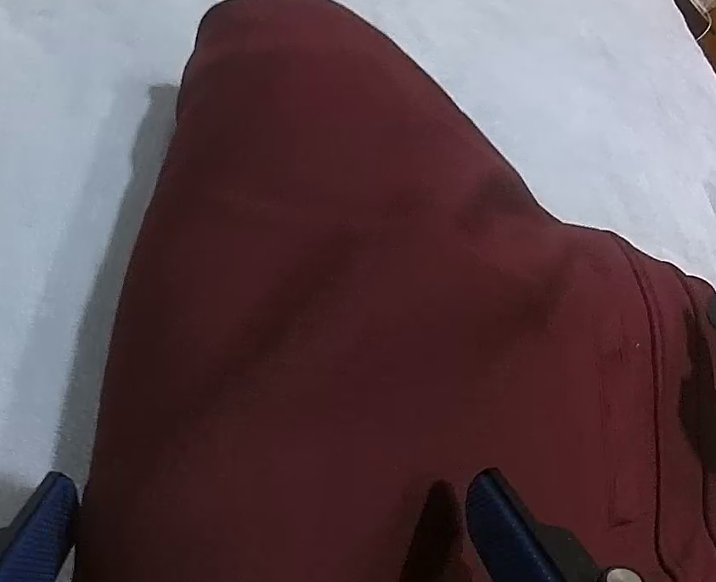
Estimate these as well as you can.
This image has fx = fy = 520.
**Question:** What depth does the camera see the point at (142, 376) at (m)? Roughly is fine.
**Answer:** 0.12

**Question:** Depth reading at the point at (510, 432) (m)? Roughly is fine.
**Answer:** 0.14

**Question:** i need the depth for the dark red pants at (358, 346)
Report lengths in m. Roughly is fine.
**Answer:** 0.13

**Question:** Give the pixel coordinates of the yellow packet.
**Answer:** Not in frame

